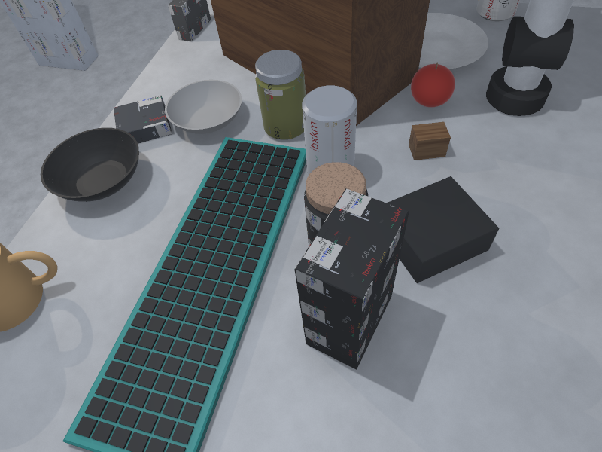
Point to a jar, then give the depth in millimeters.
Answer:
(281, 93), 600 millimeters

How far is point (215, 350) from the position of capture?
46.7 centimetres

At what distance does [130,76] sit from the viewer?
2092mm

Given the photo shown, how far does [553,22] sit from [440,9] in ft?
1.108

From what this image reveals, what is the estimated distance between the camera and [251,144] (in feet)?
2.146

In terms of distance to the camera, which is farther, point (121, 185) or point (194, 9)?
point (194, 9)

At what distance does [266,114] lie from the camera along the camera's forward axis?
64.1 cm

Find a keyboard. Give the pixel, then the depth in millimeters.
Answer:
[193, 308], 498 millimeters

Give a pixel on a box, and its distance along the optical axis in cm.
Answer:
(350, 275), 34.7 cm

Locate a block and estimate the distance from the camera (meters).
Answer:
(429,141), 0.605 meters

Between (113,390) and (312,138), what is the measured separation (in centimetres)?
35.7

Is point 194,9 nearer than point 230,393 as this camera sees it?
No

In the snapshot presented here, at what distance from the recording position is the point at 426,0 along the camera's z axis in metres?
0.629

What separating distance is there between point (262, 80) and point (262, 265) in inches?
9.88

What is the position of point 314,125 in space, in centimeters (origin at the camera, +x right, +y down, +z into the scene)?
(1.7, -11.9, 52.8)

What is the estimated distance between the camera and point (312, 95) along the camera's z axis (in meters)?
0.541

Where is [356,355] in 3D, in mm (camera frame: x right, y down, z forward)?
(53, 125, 429)

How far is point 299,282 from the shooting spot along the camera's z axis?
0.369m

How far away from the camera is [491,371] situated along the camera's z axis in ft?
1.484

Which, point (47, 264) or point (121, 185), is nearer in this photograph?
point (47, 264)

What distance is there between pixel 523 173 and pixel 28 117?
6.782 ft
